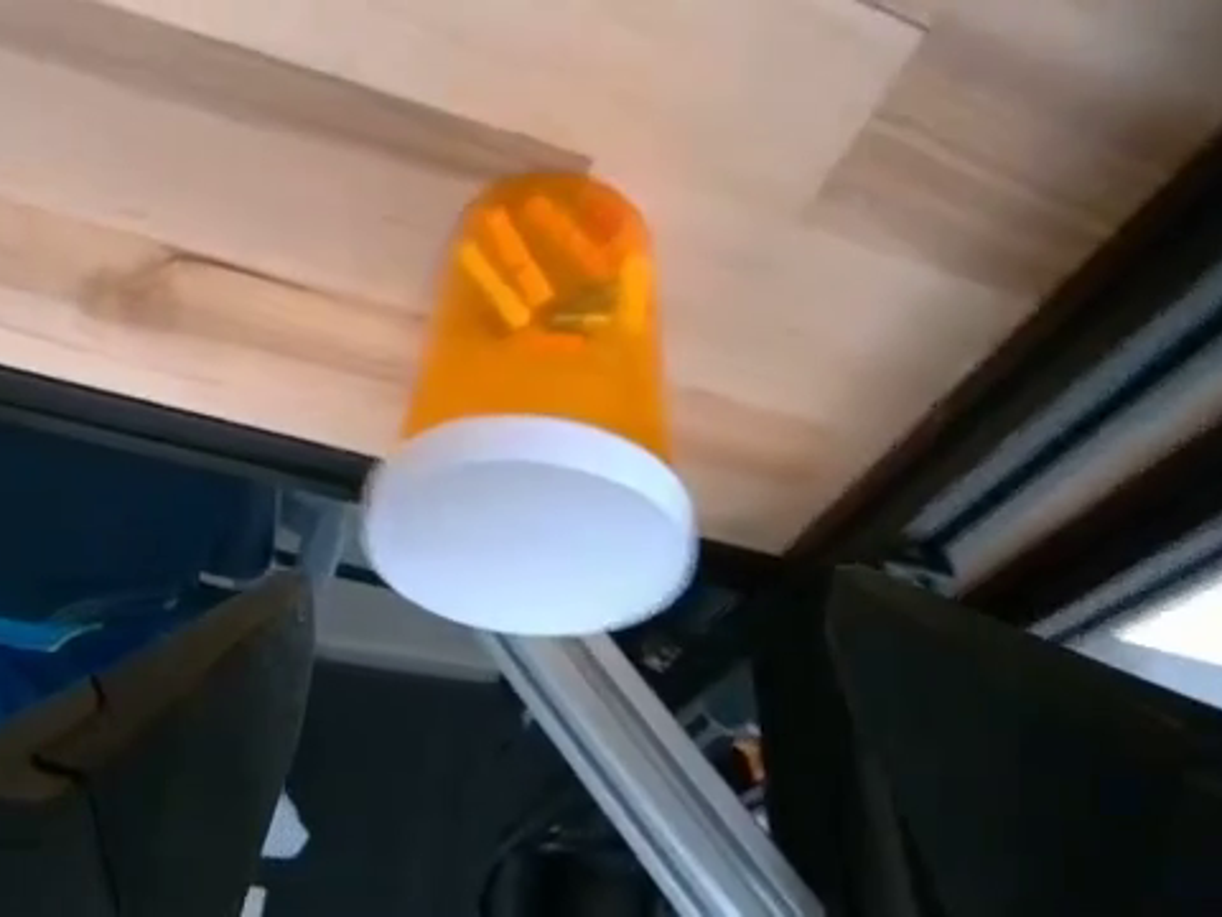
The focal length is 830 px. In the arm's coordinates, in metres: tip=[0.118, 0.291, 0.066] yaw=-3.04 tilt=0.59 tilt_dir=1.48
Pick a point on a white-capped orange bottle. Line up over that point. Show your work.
White-capped orange bottle: pixel (530, 531)
Where the gripper would land: (589, 530)
Gap right in the image ≈ -0.008 m
Gap up in the image ≈ -0.001 m
Image right, in the arm's axes = (cos(yaw), sin(yaw)) = (cos(-3.04), sin(-3.04)) = (-0.995, -0.101)
Image up, in the arm's axes = (-sin(yaw), cos(yaw)) = (0.101, -0.995)
Move = gap right × image right + gap up × image up = -0.008 × (-0.995, -0.101) + (-0.001) × (0.101, -0.995) = (0.008, 0.002) m
Goal = tip + move = (0.118, 0.291) + (0.008, 0.002) = (0.126, 0.293) m
Length of the move = √(0.008² + 0.002²) = 0.008 m
Lined up before moving (within 0.02 m)? 0.008 < 0.02, so yes
